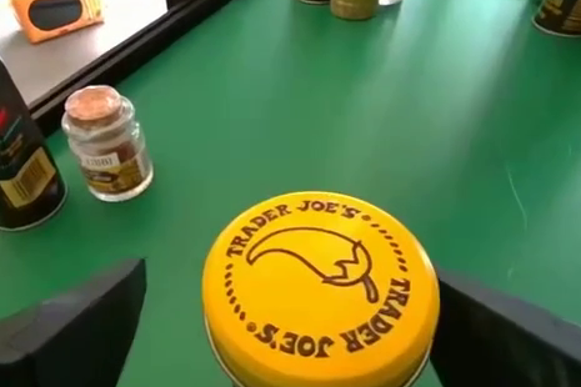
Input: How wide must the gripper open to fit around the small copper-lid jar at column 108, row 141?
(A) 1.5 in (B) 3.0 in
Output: (A) 1.5 in
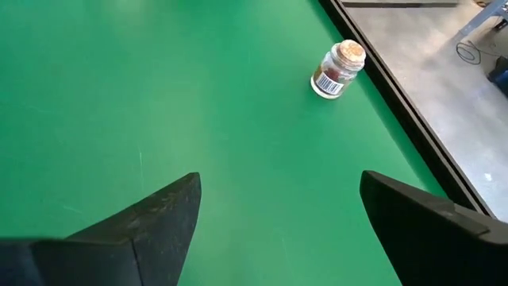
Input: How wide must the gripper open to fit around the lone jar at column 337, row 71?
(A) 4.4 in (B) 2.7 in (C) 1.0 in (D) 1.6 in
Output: (D) 1.6 in
